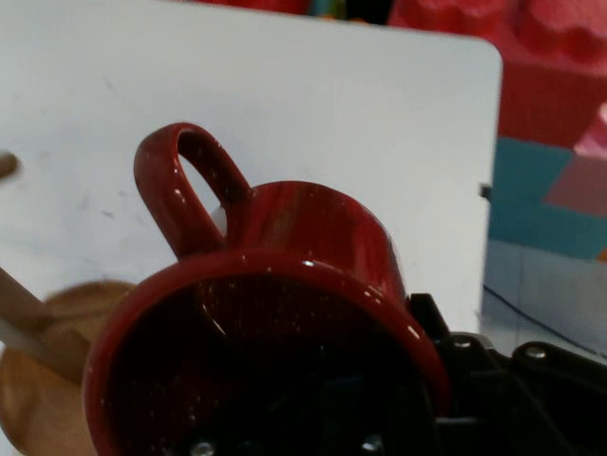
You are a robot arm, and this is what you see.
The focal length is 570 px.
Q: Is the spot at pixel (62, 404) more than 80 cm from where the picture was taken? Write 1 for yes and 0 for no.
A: 0
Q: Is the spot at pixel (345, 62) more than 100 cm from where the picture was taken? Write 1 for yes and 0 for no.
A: 0
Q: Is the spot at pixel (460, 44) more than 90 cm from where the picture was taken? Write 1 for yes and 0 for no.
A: 0
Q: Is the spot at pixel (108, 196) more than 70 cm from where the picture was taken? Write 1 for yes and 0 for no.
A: 0
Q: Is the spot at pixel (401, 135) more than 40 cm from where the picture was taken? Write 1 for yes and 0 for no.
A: 1
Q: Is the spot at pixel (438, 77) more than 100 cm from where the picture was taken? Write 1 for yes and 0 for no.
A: 0
